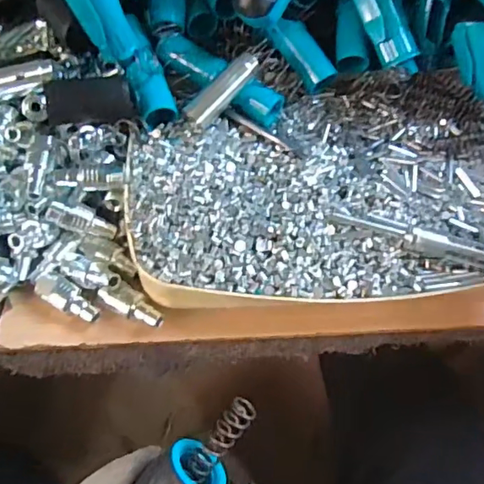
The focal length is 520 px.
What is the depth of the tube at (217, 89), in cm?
41.8
